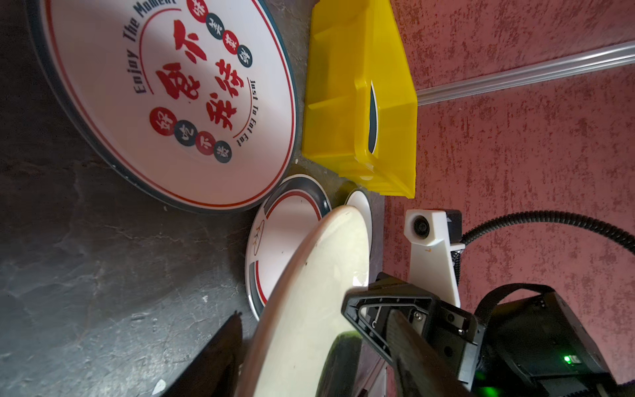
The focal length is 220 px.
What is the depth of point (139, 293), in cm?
15.3
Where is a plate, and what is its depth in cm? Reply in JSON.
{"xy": [170, 77], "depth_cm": 16.4}
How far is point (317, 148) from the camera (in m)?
0.298
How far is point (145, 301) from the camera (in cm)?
15.6
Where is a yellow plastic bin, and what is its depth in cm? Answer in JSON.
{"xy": [360, 101], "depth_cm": 25.7}
